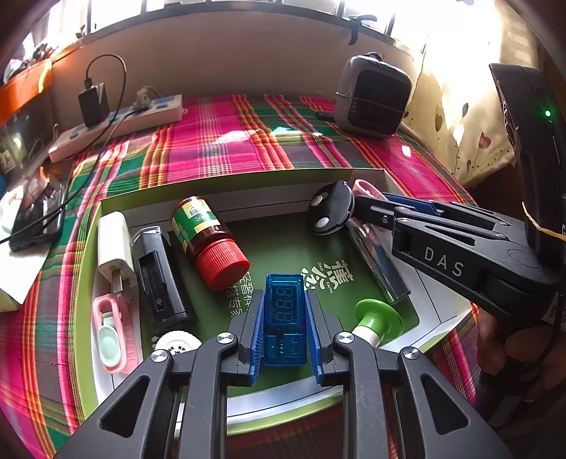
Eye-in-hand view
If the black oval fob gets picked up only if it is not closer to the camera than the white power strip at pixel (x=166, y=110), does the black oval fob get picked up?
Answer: no
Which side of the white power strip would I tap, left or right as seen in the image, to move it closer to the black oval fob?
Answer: left
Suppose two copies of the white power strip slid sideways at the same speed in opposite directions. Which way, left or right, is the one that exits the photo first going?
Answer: left
